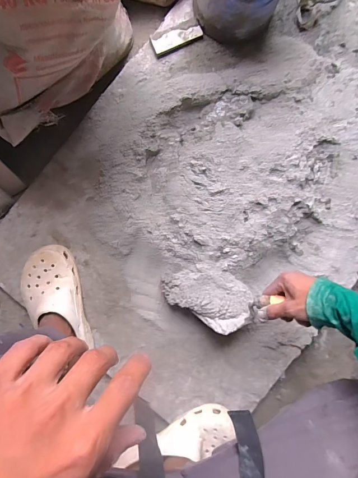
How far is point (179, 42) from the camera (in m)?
0.636
